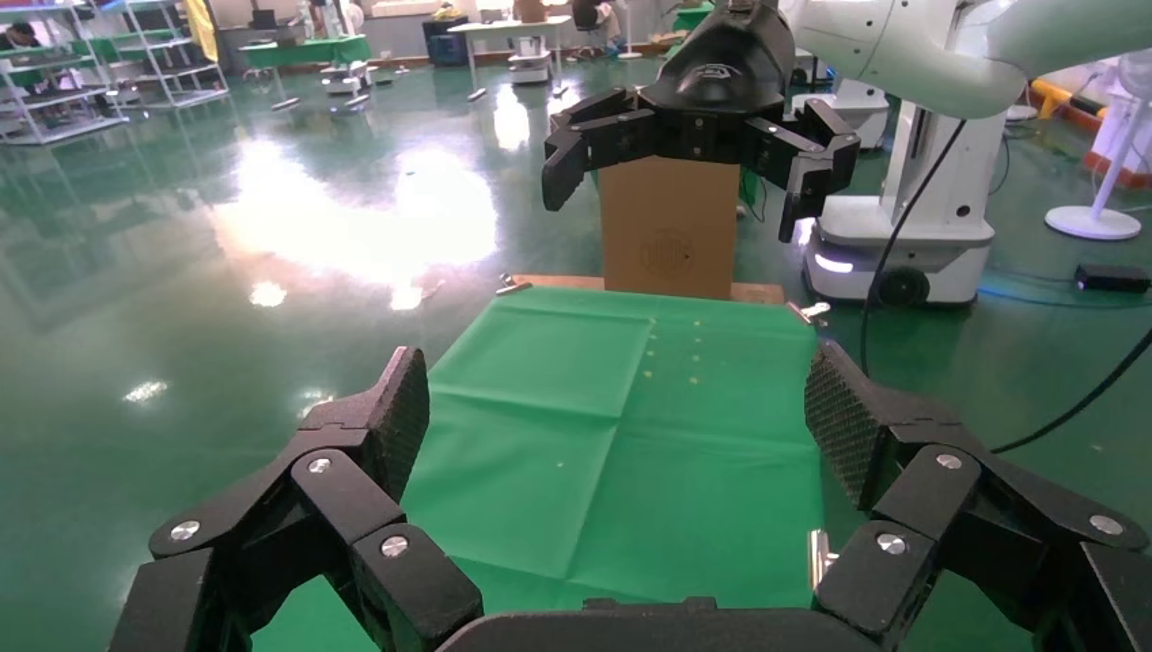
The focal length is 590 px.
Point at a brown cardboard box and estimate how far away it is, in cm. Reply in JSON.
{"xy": [666, 196], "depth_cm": 144.7}
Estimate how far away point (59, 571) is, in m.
1.43
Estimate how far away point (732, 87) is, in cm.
29.6
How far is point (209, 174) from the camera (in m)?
3.73
